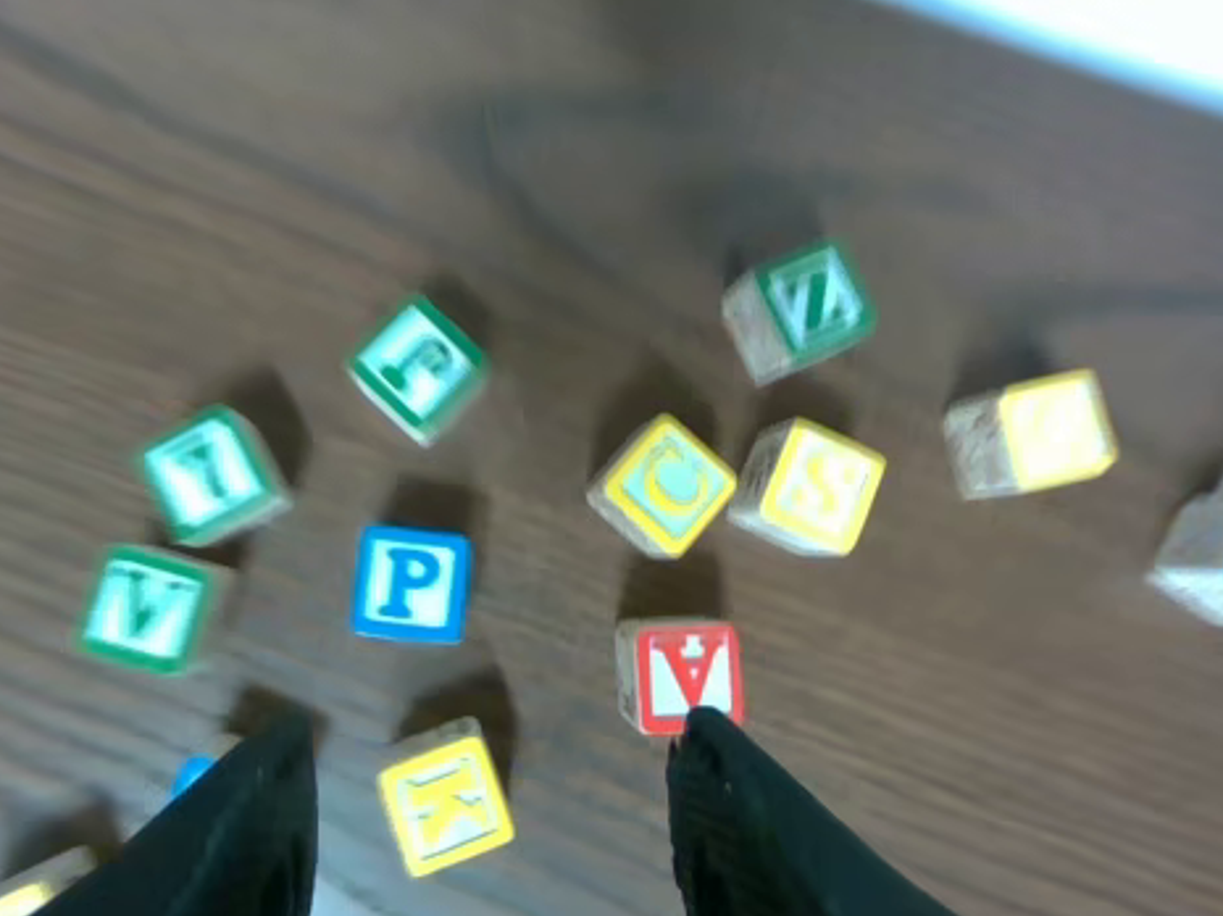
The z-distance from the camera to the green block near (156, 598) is 0.234 meters.
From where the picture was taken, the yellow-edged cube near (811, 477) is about 0.248 meters away.
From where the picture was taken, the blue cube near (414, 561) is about 0.239 meters away.
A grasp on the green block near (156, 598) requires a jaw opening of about 0.031 meters.
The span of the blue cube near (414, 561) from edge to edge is 0.031 meters.
